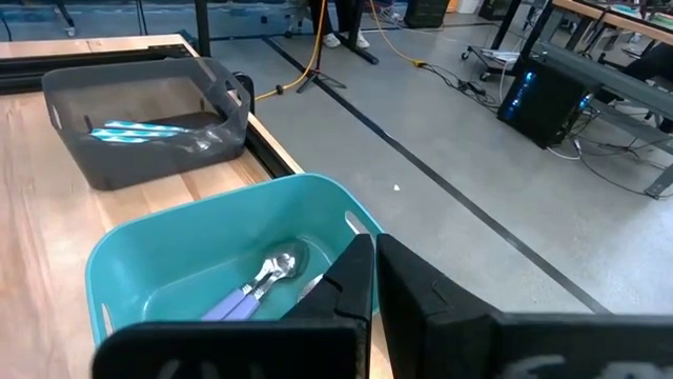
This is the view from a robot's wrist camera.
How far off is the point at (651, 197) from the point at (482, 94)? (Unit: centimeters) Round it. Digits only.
139
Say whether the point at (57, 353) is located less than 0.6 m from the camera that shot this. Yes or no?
yes
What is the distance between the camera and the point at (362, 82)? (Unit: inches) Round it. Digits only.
106
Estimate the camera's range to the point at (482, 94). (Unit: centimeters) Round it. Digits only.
292
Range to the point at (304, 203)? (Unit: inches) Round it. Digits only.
13
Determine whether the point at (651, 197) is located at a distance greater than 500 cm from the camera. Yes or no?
no
